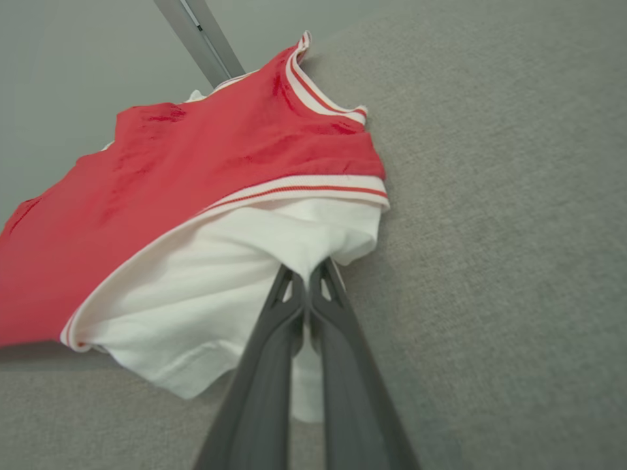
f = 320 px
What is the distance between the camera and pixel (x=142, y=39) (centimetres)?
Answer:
46.5 centimeters
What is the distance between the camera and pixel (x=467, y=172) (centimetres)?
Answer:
15.6 centimeters
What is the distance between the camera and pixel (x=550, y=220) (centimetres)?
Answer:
13.1 centimeters
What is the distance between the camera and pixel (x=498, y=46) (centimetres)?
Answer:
20.3 centimeters
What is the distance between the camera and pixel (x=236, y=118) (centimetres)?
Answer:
21.4 centimeters
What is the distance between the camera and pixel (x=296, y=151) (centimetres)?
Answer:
17.9 centimeters
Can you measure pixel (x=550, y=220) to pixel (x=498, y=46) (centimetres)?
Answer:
13.5 centimeters
